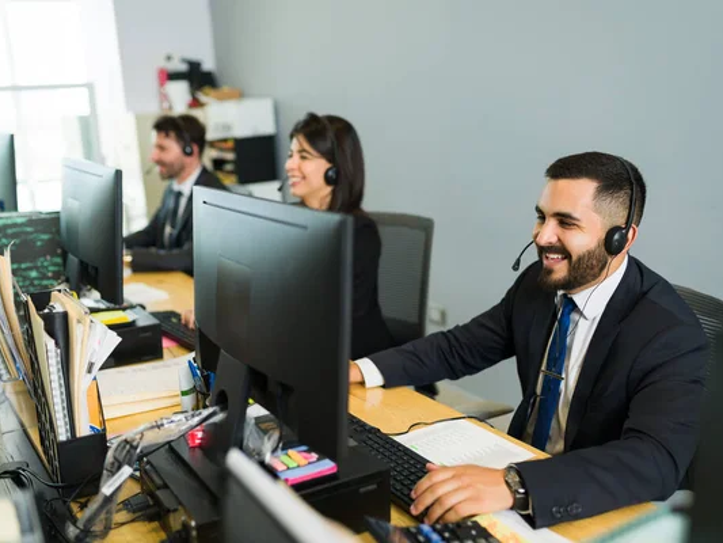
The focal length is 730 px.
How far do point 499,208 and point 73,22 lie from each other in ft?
11.8

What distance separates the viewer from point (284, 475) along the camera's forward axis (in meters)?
1.03

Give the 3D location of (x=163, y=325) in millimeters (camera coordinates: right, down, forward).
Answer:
(-560, 151, 2091)

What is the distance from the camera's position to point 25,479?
1.24 metres

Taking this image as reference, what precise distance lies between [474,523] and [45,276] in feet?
5.08

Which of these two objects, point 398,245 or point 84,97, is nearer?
point 398,245

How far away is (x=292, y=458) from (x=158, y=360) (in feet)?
2.83

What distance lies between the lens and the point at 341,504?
1041mm

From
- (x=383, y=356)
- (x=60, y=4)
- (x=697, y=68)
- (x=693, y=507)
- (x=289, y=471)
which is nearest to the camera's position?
(x=693, y=507)

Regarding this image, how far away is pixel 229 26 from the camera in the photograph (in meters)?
4.79

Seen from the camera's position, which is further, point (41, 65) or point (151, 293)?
point (41, 65)

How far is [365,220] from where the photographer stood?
88.7 inches

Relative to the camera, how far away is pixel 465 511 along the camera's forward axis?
1.08 metres

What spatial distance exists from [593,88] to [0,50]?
13.5 ft

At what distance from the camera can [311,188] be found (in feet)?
8.21

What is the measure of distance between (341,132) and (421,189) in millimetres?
903

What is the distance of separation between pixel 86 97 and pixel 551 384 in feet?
14.3

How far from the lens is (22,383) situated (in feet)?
4.77

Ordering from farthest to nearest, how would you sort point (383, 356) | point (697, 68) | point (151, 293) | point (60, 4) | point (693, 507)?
point (60, 4), point (151, 293), point (697, 68), point (383, 356), point (693, 507)

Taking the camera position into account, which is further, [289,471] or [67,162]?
[67,162]

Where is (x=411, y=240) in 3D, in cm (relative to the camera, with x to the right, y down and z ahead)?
(15, -9, 219)

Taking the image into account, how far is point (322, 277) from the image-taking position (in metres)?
0.89

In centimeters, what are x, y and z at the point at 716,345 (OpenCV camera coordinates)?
(31, 7, 64)
